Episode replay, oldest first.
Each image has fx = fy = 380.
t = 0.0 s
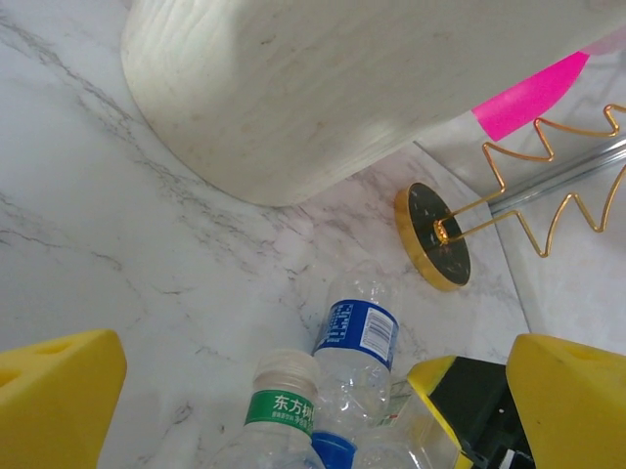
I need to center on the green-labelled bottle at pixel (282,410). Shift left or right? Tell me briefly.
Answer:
Left, as far as I can tell.
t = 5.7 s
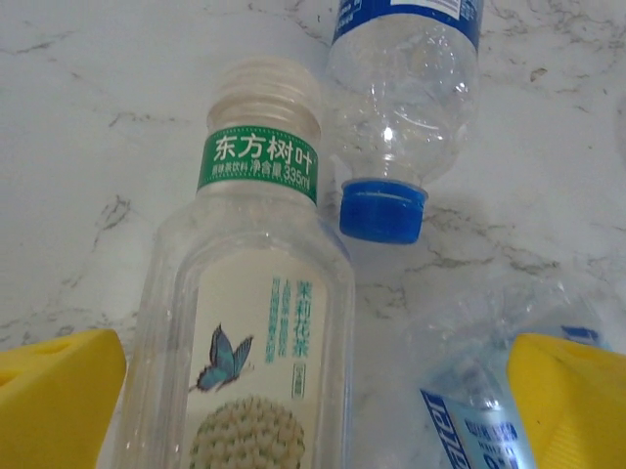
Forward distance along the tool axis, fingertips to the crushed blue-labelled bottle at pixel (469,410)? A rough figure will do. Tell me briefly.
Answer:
About 8 mm.
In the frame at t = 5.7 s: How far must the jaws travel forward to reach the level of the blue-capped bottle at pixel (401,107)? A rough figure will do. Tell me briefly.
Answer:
About 67 mm.
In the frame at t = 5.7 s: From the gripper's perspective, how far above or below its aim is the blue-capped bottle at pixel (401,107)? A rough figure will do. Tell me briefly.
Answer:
A correction of 46 mm up.
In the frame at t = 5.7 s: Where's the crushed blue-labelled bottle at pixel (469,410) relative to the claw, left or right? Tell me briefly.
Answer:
I'd say right.
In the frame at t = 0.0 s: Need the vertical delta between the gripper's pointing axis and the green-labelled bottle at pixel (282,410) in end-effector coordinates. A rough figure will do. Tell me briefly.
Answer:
Approximately 119 mm down.
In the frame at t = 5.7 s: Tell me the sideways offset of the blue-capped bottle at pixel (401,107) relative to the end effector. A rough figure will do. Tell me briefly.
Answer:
It's 28 mm right.
